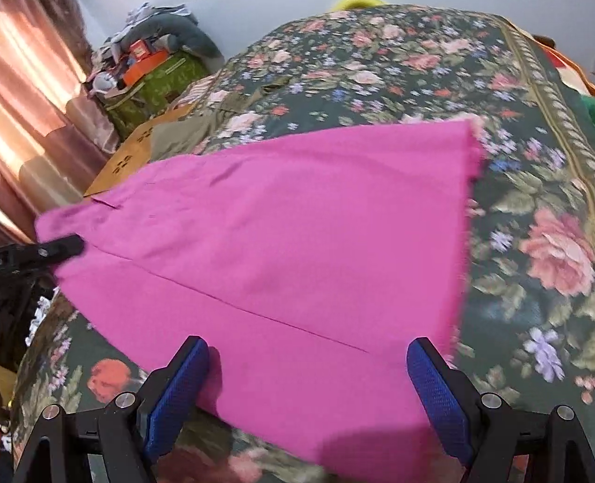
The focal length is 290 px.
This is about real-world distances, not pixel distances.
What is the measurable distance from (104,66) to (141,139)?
131.6 centimetres

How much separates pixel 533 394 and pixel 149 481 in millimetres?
145

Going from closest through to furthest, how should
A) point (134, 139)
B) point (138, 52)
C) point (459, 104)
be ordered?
point (459, 104), point (134, 139), point (138, 52)

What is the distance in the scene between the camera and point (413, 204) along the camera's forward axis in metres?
0.181

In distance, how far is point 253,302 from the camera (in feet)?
0.446

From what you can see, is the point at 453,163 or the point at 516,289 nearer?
the point at 516,289

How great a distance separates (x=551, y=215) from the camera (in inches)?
4.96

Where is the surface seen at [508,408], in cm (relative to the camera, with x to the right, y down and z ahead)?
(6.1, 4.7, 5.6)

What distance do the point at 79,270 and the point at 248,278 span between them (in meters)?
0.131

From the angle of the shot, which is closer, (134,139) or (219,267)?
(219,267)

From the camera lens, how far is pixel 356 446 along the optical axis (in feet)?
0.277

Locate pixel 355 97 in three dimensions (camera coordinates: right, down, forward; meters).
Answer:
(0.068, -0.174, 0.311)

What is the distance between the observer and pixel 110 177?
0.728m

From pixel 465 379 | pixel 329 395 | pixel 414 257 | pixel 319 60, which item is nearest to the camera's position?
pixel 465 379

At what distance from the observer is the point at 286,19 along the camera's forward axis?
3.967 feet

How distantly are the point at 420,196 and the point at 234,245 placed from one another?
0.127 metres

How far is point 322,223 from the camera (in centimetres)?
17.5

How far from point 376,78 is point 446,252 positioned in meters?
0.302

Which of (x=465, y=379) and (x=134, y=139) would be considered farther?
(x=134, y=139)

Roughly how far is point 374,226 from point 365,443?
12.1 cm

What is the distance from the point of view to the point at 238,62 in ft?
2.179

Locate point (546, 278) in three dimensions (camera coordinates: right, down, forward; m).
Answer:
(0.133, 0.016, 0.111)

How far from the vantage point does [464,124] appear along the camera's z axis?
0.218 m
